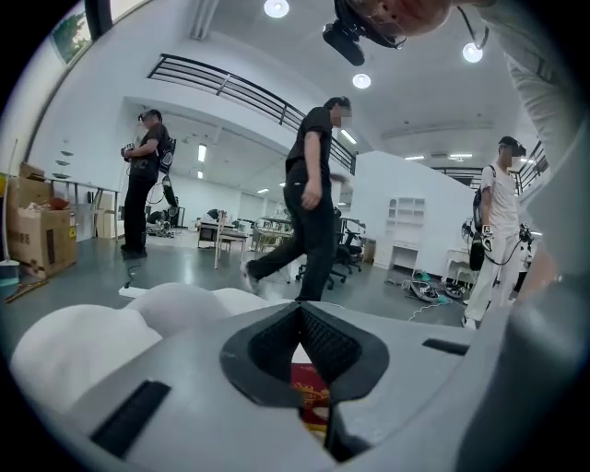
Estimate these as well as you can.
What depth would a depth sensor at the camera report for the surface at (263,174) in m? 5.24 m
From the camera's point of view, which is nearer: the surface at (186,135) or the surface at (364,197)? the surface at (186,135)
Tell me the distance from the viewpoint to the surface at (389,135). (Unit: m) 5.46 m
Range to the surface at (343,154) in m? 4.48 m
